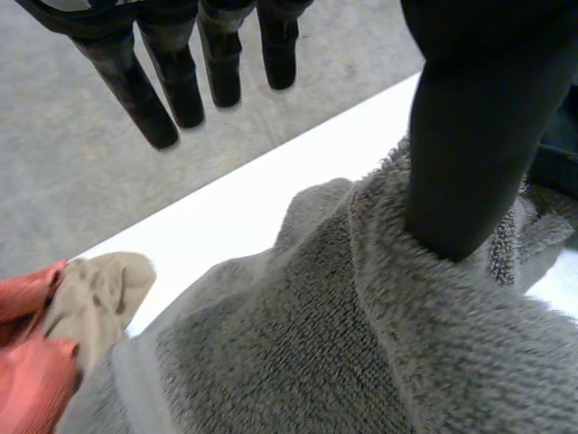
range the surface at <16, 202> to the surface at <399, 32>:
765 millimeters.
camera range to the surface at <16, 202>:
512 millimeters.
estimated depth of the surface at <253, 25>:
600 millimeters.
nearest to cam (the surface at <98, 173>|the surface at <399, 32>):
The surface at <98, 173>.
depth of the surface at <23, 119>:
485 millimeters.
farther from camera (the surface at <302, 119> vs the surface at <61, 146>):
The surface at <302, 119>.
